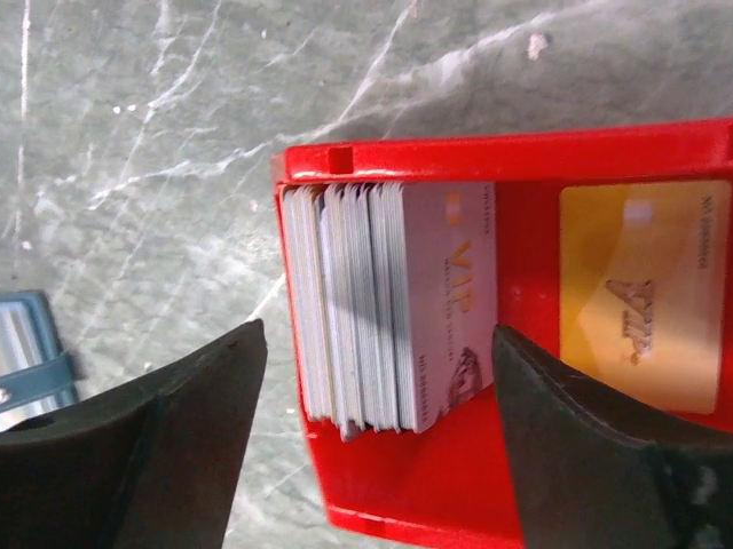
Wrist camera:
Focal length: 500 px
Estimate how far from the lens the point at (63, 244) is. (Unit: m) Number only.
0.305

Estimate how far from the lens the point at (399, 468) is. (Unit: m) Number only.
0.170

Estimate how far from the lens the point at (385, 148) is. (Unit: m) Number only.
0.120

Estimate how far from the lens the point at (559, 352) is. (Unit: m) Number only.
0.188

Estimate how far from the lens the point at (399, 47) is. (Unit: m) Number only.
0.192

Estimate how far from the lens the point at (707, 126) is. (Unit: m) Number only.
0.090

